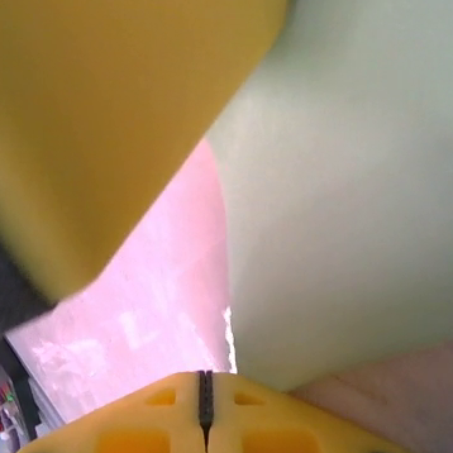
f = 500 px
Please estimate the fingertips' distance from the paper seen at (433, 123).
6.7 centimetres.

